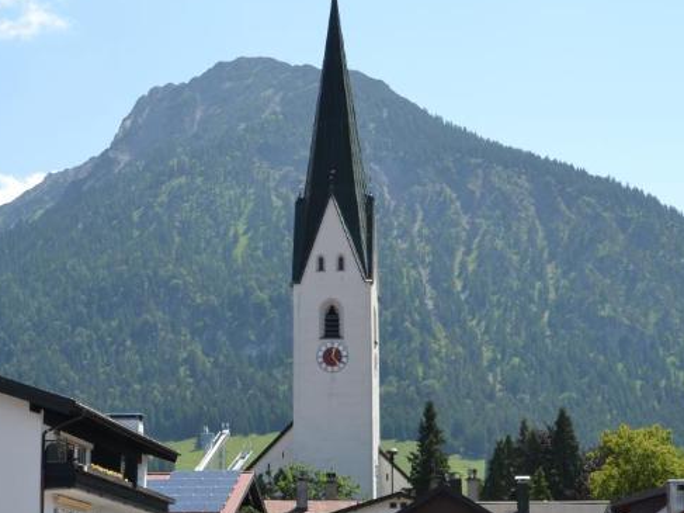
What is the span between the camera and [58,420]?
5423 centimetres

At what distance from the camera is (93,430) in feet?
191

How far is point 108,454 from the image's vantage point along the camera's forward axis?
61.2m

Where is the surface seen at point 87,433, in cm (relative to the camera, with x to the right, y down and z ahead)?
(-950, 661, 5803)

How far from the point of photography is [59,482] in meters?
53.0

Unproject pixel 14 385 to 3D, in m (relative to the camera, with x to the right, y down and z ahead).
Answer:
(-11.09, 4.38, 52.61)

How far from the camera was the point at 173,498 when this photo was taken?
243 ft

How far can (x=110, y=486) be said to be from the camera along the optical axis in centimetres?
5713

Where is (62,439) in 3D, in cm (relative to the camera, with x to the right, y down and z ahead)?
(-986, 644, 5477)

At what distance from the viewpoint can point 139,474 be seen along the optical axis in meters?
65.6

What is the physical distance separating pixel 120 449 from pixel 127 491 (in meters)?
3.28

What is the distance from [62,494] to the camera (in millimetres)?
54777

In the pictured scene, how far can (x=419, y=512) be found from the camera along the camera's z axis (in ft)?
256
